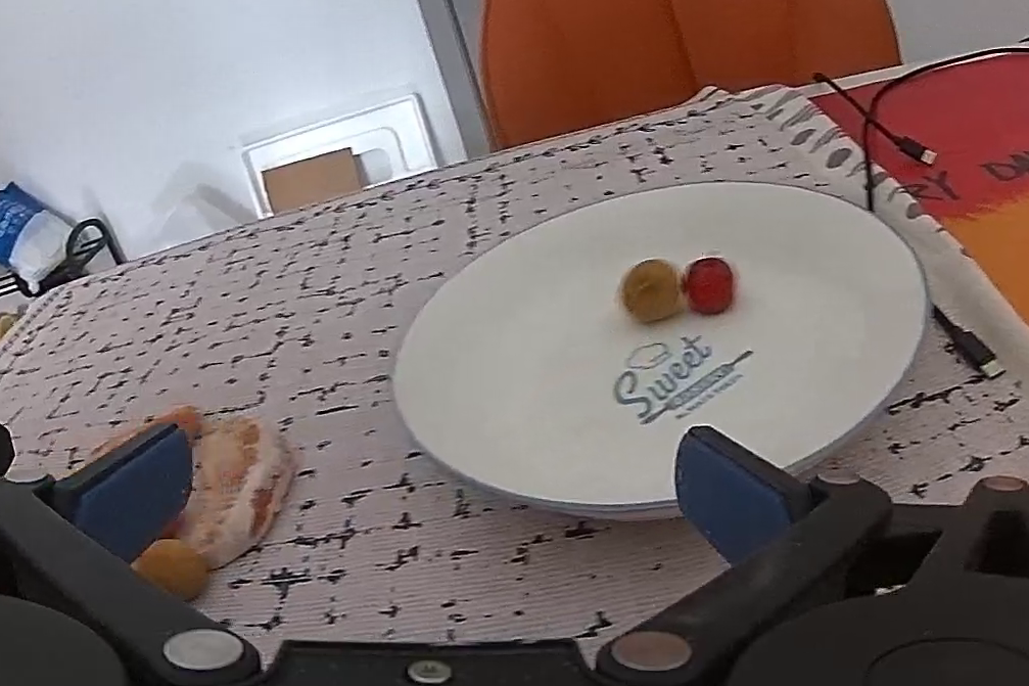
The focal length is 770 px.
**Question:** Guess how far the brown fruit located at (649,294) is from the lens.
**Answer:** 31.6 cm

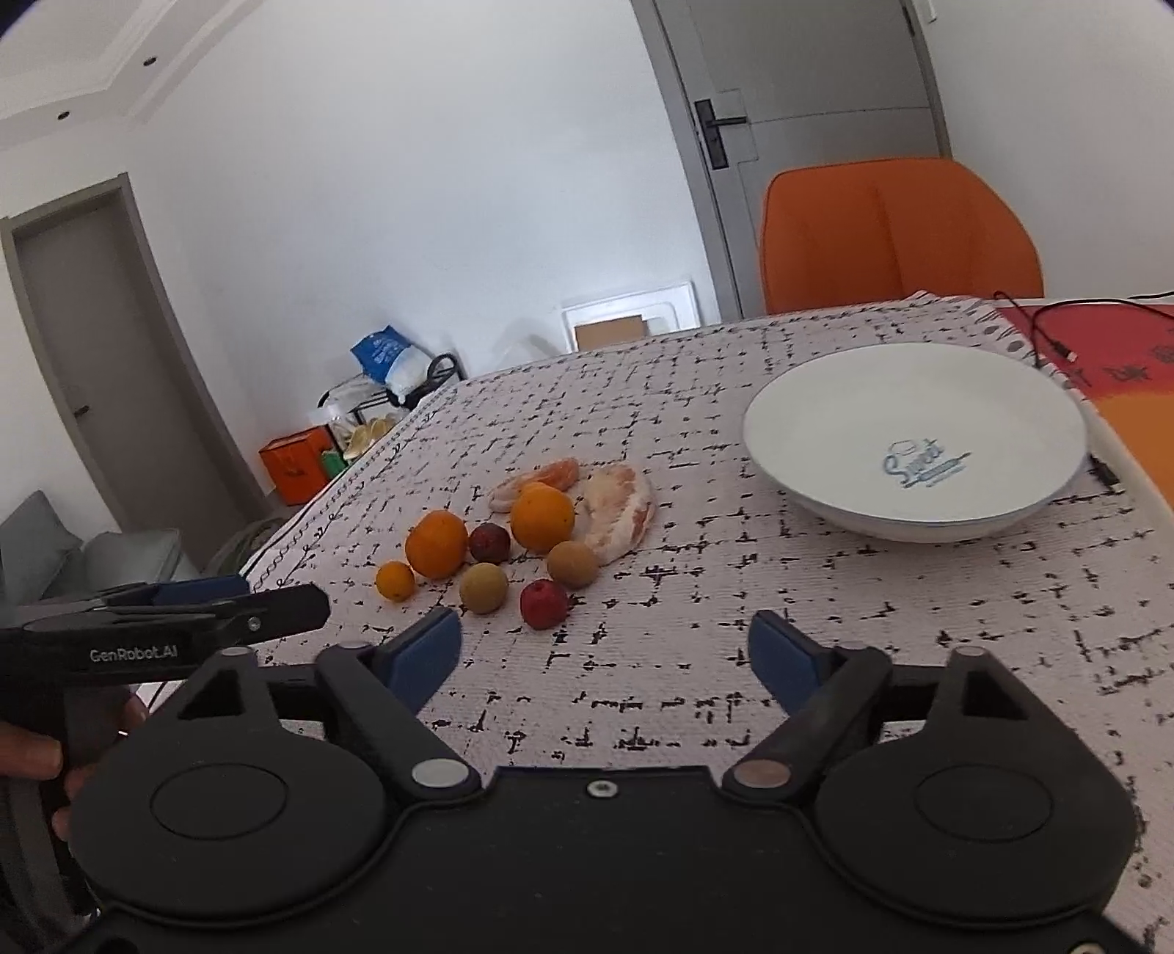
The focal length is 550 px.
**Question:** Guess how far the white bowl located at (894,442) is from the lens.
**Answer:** 30.4 cm

